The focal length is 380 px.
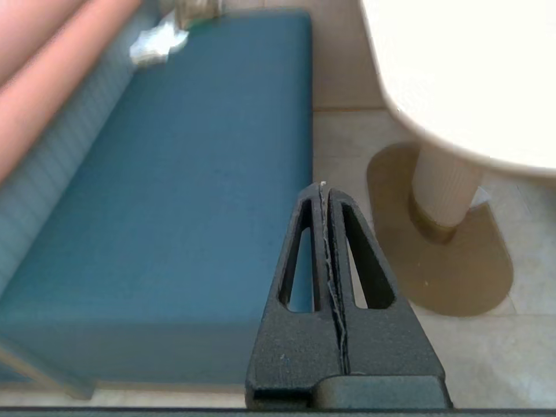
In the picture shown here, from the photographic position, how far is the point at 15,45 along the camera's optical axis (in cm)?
61.3

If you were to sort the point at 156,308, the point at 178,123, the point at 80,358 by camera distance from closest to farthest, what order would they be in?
the point at 156,308 < the point at 80,358 < the point at 178,123

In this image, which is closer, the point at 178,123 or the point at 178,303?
the point at 178,303

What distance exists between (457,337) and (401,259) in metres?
0.25

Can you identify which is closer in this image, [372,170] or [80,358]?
[80,358]

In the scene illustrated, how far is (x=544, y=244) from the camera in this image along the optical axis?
1.14m

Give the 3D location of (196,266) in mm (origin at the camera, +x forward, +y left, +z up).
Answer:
(612, 131, -94)

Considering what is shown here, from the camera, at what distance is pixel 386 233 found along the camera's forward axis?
117.3cm

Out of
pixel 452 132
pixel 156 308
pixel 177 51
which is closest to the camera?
pixel 452 132

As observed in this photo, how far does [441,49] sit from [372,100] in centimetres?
120.9

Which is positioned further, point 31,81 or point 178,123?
point 178,123

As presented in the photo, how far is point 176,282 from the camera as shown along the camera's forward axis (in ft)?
1.95

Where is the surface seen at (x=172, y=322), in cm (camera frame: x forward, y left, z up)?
(55.2, 15.4, -16.7)

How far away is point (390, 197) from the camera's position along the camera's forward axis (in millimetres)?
1268

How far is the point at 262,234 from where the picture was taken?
0.65 m

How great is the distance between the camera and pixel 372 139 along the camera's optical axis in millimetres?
1525

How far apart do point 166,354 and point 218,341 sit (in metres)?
0.12

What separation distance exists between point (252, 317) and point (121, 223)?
311 millimetres

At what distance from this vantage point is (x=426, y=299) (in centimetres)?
101.0

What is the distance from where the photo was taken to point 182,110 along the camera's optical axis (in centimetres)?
92.3

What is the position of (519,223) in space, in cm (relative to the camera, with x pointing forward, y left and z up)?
(120.1, -78.5, -5.0)

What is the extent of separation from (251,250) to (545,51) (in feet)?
1.60

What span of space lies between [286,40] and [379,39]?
703mm
